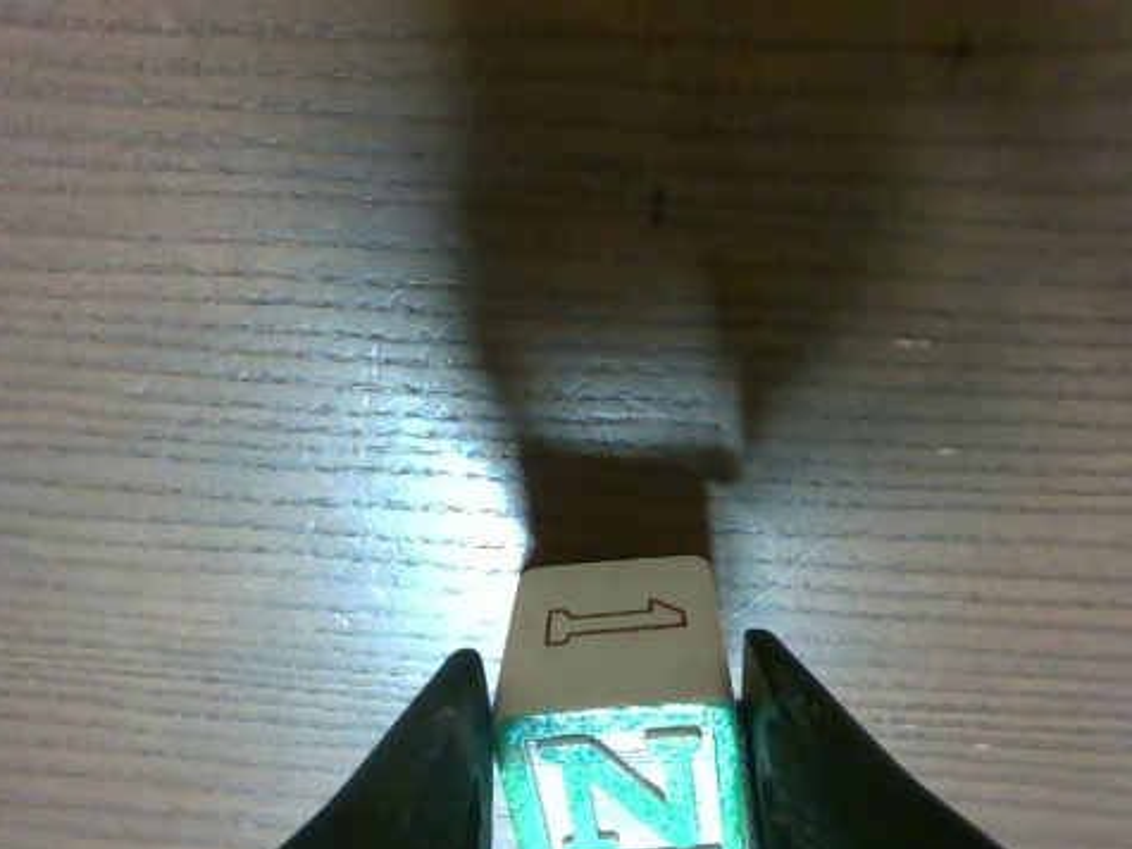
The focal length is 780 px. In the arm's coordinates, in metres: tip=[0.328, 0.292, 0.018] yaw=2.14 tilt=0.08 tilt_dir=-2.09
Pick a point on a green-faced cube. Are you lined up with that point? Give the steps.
Green-faced cube: at (618, 752)
Spot straight below the gripper: (591, 709)
Offset right in the picture ≈ 0.004 m
Offset up in the picture ≈ 0.000 m
Picture right, in the arm's axes = (cos(yaw), sin(yaw)) = (cos(2.14), sin(2.14)) = (-0.539, 0.842)
Picture up, in the arm's axes = (-sin(yaw), cos(yaw)) = (-0.842, -0.539)
Move = offset right × picture right + offset up × picture up = 0.004 × (-0.539, 0.842) + 0.000 × (-0.842, -0.539) = (-0.002, 0.003) m
Goal = tip + move = (0.328, 0.292) + (-0.002, 0.003) = (0.326, 0.295) m
Distance to move = √((-0.002)² + 0.003²) = 0.004 m
Lined up (within 0.02 m)? 0.004 < 0.02, so yes
